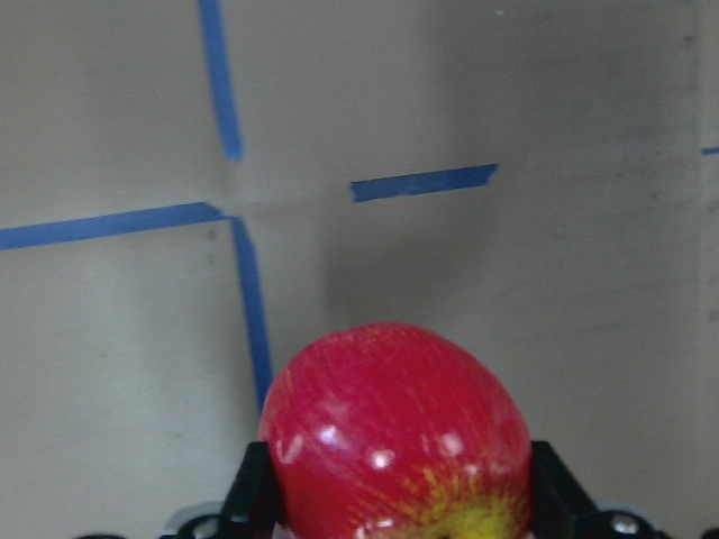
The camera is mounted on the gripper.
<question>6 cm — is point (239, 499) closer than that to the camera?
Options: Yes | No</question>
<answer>No</answer>
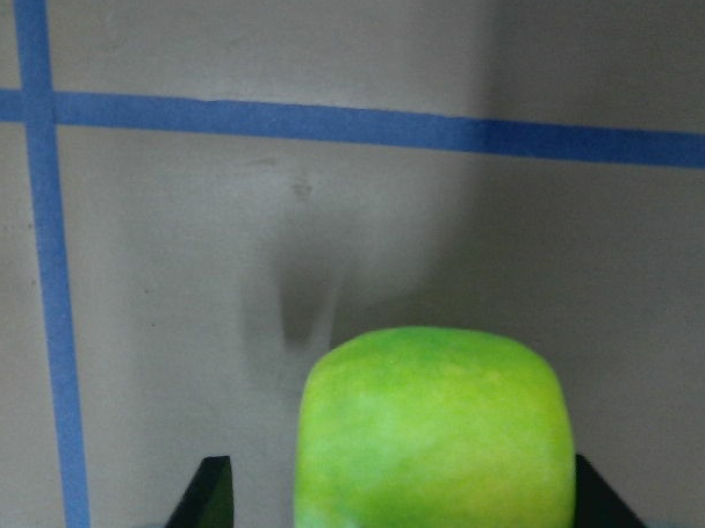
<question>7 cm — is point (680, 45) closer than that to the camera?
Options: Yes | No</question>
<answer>No</answer>
